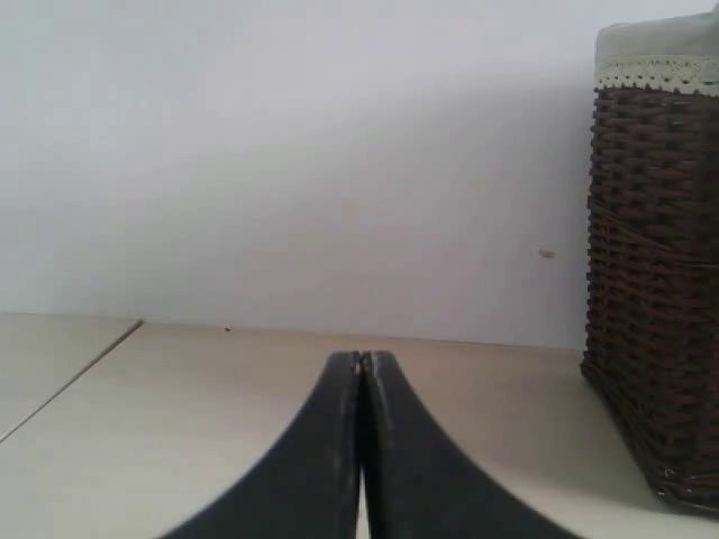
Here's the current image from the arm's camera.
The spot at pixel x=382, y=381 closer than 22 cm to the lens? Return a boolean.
true

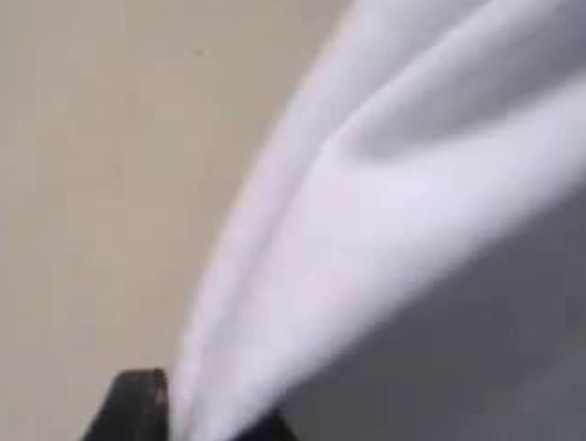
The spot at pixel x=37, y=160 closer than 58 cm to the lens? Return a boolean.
true

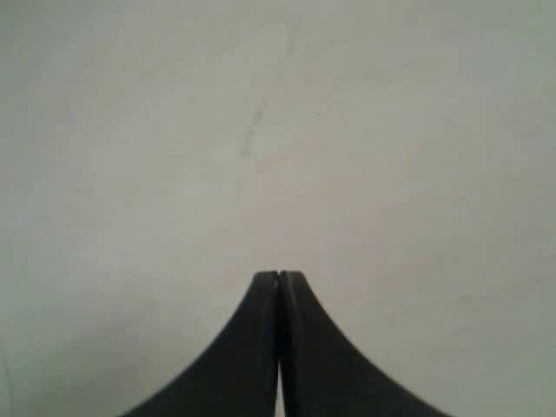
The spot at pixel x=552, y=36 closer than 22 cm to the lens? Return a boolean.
true

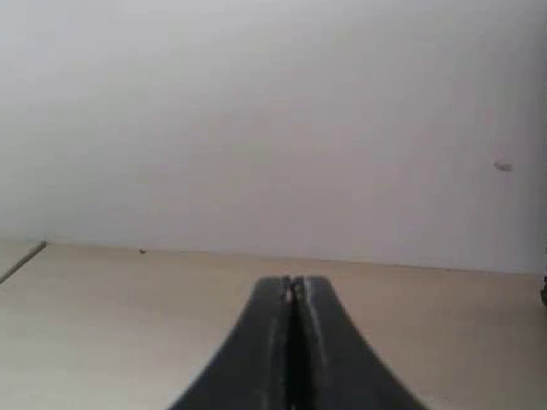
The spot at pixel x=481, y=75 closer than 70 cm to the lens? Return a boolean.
true

